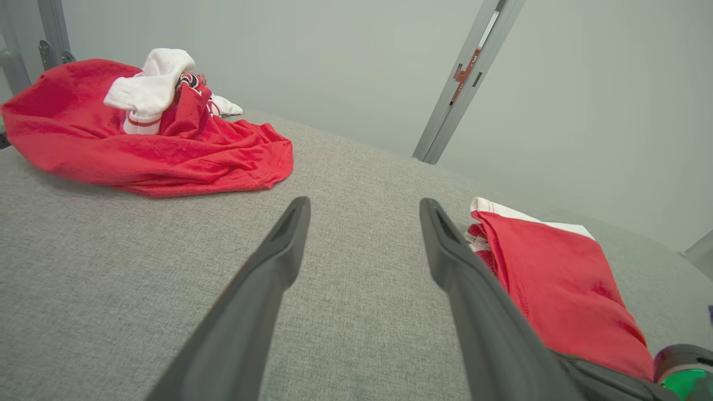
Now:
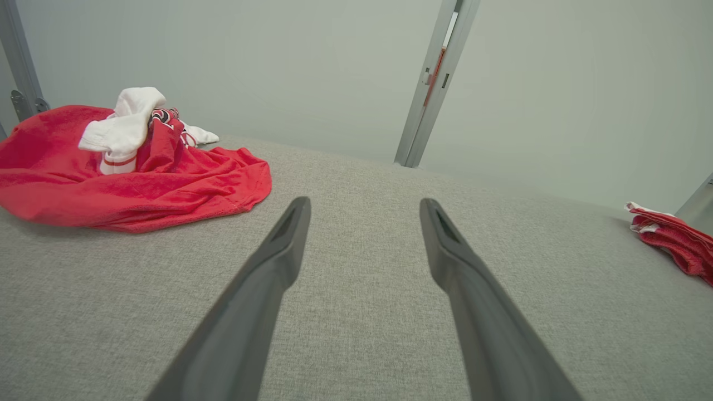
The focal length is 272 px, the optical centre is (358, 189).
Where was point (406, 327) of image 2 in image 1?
[421, 329]
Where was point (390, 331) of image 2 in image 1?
[404, 332]
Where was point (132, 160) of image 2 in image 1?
[157, 122]
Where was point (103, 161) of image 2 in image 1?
[127, 120]
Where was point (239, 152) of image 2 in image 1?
[263, 128]
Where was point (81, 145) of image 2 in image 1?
[107, 100]
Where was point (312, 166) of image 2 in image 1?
[334, 151]
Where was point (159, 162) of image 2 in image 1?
[184, 127]
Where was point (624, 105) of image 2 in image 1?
[658, 127]
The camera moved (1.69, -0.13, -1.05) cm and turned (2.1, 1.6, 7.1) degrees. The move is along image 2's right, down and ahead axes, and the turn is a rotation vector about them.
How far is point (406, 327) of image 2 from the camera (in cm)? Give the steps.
Same point in image 1: (421, 329)
Lens distortion: small
Without the rotation = (421, 329) rotated by (-2.1, -1.6, -7.1) degrees = (432, 332)
Shift in x = 432 - 406 = 26 px
Pixels from centre = 432 - 358 = 74 px
Depth = (focal length * move right - pixels from centre * move ahead) / shift = (272 * 1.69 - 74 * (-1.05)) / 26 = (459.68 - (-77.7)) / 26 = 537.38 / 26 = 20.7 cm
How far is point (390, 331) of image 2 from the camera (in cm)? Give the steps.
Same point in image 1: (404, 332)
Lens distortion: small
Without the rotation = (404, 332) rotated by (-2.1, -1.6, -7.1) degrees = (415, 338)
Shift in x = 415 - 390 = 25 px
Pixels from centre = 415 - 358 = 57 px
Depth = (focal length * move right - pixels from centre * move ahead) / shift = (272 * 1.69 - 57 * (-1.05)) / 25 = (459.68 - (-59.85)) / 25 = 519.53 / 25 = 20.8 cm
